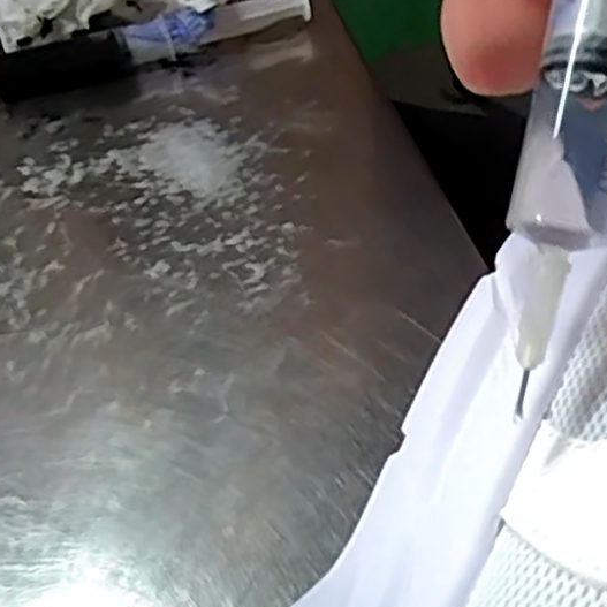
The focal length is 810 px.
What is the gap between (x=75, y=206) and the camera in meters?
0.332

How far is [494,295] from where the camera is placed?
0.158 metres

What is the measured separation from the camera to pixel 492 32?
0.159 meters

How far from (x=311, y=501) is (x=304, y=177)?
14.7cm

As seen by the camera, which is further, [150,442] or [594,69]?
[150,442]

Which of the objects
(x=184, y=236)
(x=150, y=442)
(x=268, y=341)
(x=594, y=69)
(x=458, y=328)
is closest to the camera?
(x=594, y=69)

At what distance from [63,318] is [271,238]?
7.9 cm

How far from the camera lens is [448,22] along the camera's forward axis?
16.8 centimetres

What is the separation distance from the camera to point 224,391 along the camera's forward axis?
26.4 cm

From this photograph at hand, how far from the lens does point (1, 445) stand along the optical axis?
259 mm

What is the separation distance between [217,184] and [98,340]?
0.085 meters

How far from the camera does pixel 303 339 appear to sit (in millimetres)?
277

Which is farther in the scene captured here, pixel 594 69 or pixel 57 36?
pixel 57 36

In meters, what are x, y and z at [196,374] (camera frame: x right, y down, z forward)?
(-0.035, 0.024, 0.270)

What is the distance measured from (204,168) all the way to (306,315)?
0.298 feet

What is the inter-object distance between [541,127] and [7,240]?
0.248 m

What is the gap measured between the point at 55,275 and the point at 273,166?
0.097 m

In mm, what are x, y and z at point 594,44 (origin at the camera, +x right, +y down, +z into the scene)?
(44, -39, 120)

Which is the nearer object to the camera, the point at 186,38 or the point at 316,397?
the point at 316,397

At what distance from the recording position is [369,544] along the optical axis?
0.472 ft

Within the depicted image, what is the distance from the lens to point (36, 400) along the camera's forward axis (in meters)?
0.270

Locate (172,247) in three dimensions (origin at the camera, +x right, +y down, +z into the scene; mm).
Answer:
(-48, -21, 312)

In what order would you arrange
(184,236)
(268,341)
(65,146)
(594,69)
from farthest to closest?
(65,146), (184,236), (268,341), (594,69)
